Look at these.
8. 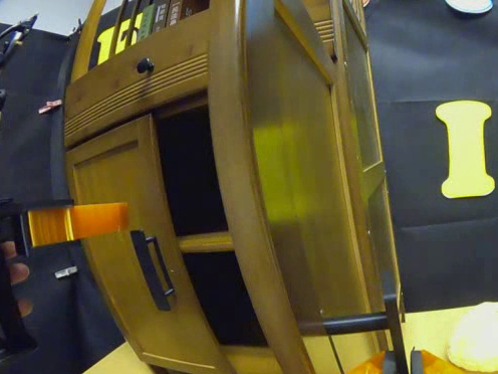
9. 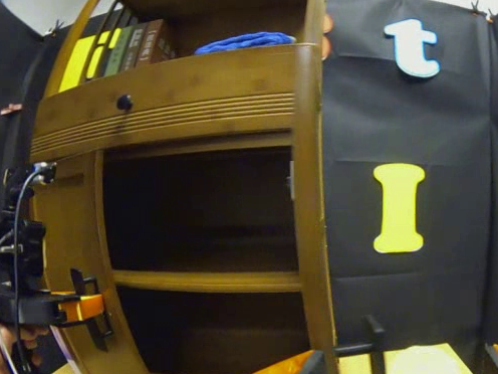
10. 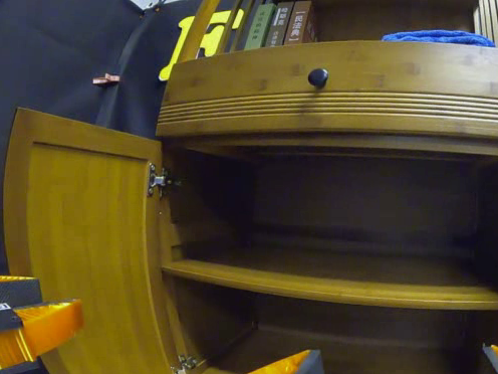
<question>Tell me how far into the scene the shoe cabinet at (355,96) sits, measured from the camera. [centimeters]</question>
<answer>Depth: 37.5cm.</answer>
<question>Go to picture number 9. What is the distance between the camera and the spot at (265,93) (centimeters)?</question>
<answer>Looks like 44.8cm.</answer>
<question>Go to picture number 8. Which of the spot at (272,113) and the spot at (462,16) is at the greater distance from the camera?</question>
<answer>Probably the spot at (462,16).</answer>
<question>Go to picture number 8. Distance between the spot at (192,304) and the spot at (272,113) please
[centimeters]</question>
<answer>Around 45.9cm.</answer>
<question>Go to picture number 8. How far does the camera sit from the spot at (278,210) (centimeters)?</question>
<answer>Around 13.7cm.</answer>
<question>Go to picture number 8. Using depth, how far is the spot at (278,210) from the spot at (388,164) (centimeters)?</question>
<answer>The distance is about 78.6cm.</answer>
